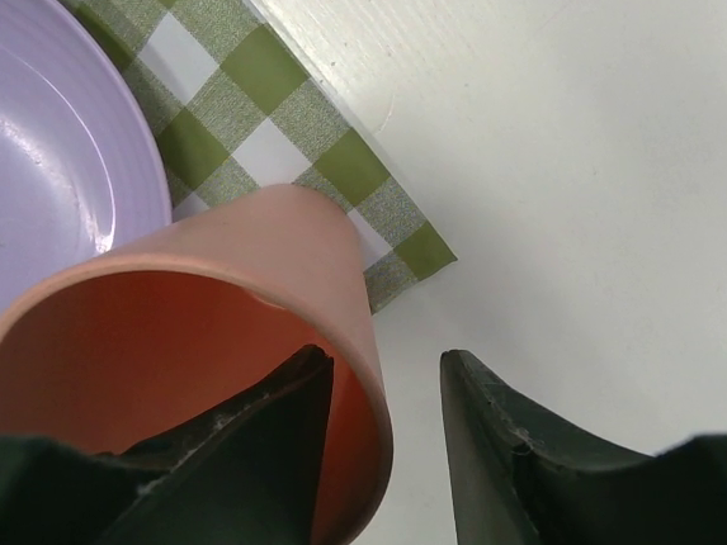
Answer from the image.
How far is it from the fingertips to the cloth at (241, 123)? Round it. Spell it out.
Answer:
twelve centimetres
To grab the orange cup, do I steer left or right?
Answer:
left
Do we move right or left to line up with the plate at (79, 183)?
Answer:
left
